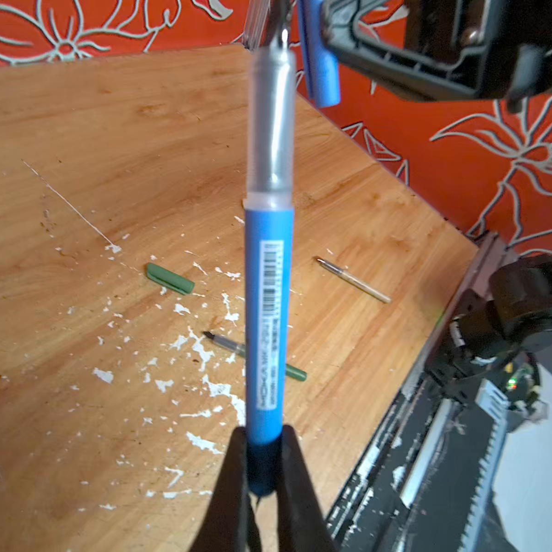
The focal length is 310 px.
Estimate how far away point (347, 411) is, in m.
0.350
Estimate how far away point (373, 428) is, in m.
0.347
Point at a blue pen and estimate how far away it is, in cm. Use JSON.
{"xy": [266, 37], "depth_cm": 6.4}
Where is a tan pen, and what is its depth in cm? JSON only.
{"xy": [327, 265], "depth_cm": 45.5}
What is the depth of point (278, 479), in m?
0.081
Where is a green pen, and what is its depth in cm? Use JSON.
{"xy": [223, 342], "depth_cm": 34.3}
